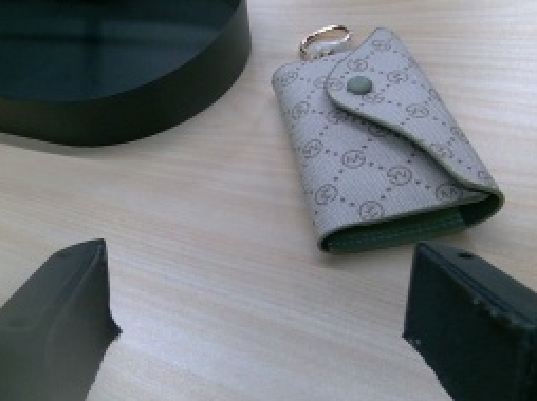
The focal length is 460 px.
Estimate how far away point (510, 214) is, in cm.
17.4
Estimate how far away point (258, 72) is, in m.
0.253
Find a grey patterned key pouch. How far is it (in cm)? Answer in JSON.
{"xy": [400, 184], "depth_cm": 16.5}
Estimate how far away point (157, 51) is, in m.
0.279
